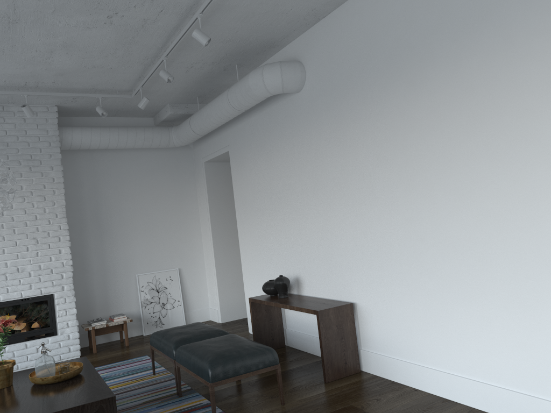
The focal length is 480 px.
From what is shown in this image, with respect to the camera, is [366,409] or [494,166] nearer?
[494,166]

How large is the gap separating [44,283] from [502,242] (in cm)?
520

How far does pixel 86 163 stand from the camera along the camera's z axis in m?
6.80

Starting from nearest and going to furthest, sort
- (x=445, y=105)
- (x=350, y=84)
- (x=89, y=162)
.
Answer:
(x=445, y=105) → (x=350, y=84) → (x=89, y=162)

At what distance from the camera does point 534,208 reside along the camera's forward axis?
110 inches

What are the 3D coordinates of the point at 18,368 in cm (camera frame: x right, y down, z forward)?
(-306, 192, 568)

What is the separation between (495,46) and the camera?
9.57 ft

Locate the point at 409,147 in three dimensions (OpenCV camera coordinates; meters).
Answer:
(1.01, -0.44, 3.59)

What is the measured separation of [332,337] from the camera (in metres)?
4.14

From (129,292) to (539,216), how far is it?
5.67 metres

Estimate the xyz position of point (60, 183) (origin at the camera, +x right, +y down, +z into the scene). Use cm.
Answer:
(-274, -30, 607)

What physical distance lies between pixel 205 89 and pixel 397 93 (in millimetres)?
3186

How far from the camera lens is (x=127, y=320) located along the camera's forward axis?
6385 millimetres

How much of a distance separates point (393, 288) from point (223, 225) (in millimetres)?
3886

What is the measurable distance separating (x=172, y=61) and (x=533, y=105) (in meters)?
3.56

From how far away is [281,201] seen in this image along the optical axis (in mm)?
5308

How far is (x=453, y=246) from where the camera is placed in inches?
130

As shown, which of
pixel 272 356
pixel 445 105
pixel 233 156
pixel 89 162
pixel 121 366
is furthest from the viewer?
pixel 89 162

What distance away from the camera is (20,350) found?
5.70 m

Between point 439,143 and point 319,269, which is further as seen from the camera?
point 319,269

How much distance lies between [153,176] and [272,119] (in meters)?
2.69

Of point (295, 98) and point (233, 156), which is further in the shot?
point (233, 156)

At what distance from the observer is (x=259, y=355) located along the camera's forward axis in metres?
3.64
